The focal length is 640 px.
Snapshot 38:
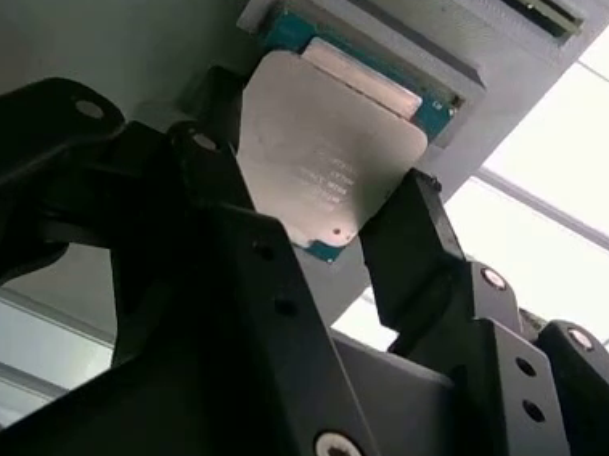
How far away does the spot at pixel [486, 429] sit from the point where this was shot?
0.085m
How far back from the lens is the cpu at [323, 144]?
0.146m
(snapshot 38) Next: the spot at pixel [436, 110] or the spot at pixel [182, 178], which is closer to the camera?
the spot at pixel [182, 178]
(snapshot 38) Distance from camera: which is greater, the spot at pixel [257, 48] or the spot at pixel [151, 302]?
the spot at pixel [257, 48]
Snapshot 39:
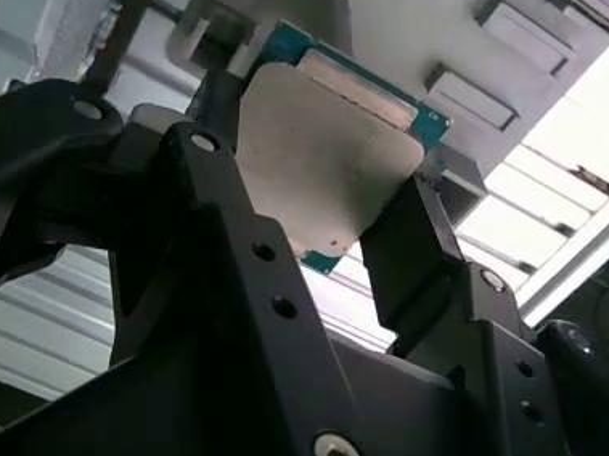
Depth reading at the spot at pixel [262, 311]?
0.078m
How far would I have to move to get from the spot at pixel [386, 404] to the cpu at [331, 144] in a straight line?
0.072m
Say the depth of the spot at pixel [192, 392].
0.074m
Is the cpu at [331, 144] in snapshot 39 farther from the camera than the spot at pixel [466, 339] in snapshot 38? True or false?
true
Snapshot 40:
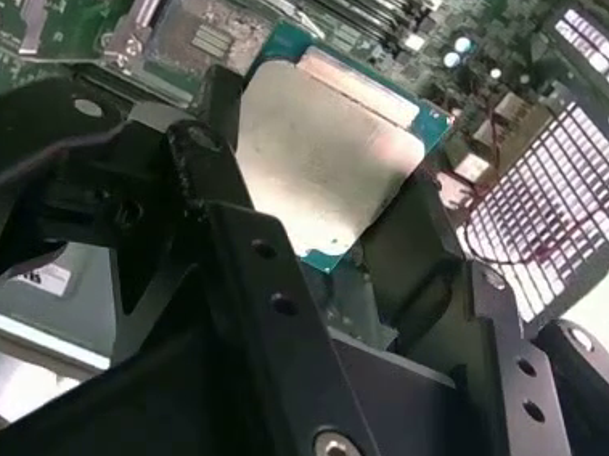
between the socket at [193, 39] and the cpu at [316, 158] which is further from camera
the socket
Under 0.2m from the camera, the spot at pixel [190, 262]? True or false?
true
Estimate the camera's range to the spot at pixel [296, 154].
0.147m
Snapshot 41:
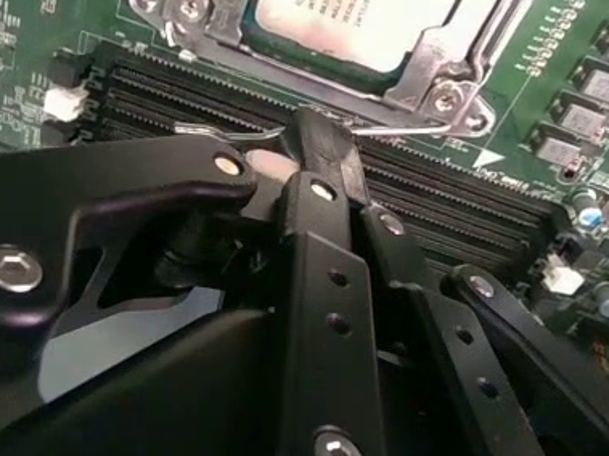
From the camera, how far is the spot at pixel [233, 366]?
0.081m
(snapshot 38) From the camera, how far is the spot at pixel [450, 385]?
0.098m
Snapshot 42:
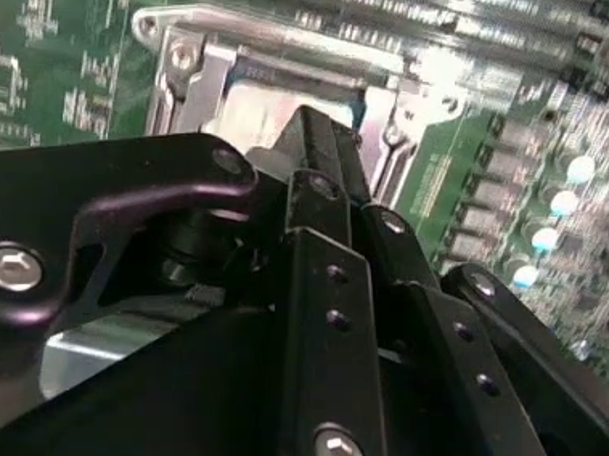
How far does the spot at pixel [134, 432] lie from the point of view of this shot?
0.067m
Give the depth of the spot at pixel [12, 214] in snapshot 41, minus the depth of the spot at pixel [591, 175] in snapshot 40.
-0.200m
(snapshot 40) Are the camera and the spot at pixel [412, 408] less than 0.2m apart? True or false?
true
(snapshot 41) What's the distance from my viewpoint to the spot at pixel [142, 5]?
0.163m
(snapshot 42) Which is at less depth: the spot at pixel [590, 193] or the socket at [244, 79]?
the socket at [244, 79]
